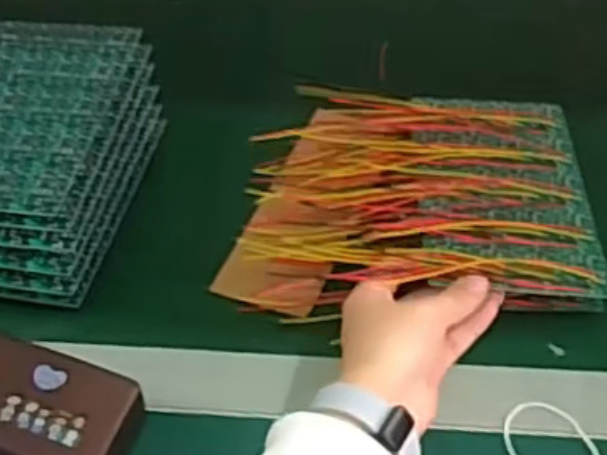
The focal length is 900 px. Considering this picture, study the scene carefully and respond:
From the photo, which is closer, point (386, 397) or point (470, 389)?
point (386, 397)

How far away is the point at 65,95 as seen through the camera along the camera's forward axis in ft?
1.837

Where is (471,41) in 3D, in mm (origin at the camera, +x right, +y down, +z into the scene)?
(132, -146, 716)

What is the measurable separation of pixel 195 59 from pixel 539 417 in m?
0.407

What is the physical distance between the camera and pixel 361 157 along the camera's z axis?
590mm

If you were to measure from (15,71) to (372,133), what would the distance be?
0.238m

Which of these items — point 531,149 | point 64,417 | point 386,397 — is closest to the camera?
point 386,397

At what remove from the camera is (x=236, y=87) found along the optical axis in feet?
2.339

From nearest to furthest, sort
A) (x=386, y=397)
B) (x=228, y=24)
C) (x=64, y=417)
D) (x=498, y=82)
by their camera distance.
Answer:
1. (x=386, y=397)
2. (x=64, y=417)
3. (x=498, y=82)
4. (x=228, y=24)

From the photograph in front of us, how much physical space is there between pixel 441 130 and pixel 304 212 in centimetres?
11.2

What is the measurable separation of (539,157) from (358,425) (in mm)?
272

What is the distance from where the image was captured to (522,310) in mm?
524

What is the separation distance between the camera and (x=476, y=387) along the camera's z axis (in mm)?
487

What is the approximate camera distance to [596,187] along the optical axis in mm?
601

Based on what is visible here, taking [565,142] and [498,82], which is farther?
[498,82]

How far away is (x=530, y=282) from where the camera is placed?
503 millimetres

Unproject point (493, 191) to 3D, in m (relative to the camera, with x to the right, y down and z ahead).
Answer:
(0.116, -0.022, 0.557)

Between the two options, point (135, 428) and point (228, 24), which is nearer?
point (135, 428)

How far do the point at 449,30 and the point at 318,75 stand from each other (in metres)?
0.112

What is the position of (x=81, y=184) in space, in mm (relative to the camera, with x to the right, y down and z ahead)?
(-130, -25, 520)

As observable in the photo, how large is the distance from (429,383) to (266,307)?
149mm

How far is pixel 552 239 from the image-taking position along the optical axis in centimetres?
53.1

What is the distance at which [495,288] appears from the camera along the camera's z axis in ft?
1.630
